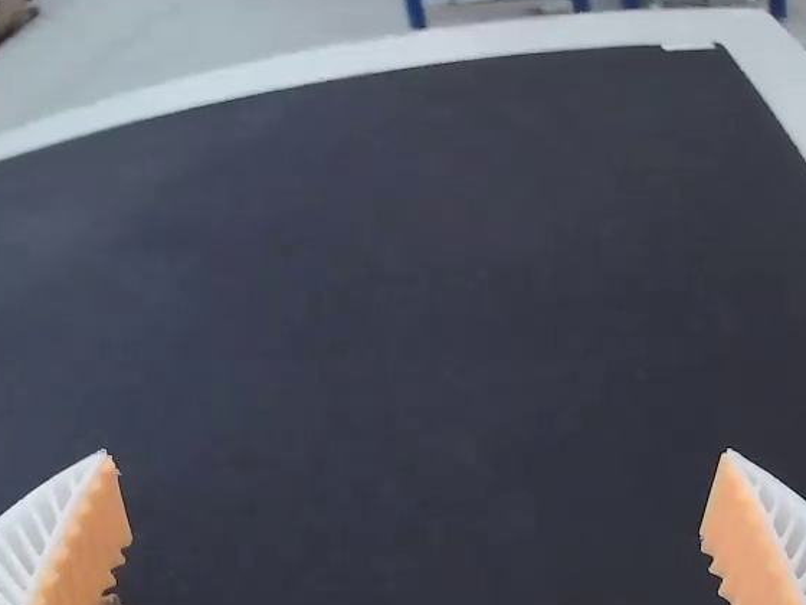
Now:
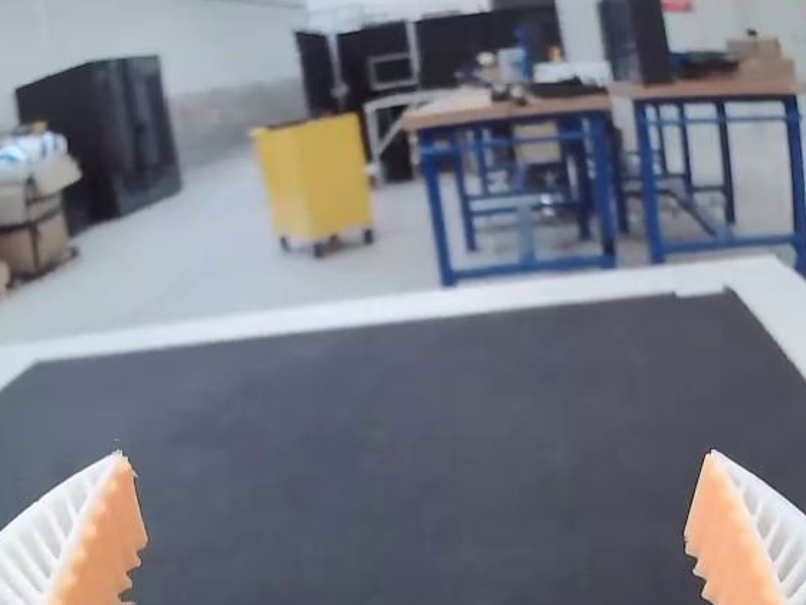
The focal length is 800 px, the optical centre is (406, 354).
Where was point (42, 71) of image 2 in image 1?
out of view
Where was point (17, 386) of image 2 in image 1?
out of view
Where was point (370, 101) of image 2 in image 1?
out of view
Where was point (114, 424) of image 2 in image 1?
[68, 230]
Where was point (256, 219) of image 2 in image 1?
out of view
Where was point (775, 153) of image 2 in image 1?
out of view
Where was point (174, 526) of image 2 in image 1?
[137, 360]
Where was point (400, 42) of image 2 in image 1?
out of view
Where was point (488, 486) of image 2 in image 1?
[470, 289]
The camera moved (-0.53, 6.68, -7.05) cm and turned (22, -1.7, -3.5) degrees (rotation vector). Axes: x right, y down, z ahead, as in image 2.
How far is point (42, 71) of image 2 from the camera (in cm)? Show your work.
Match in image 1: out of view, so can't triangulate
Depth ~ 595.7 cm
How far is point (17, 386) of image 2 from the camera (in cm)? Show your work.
Match in image 1: out of view, so can't triangulate
Depth ~ 103.7 cm
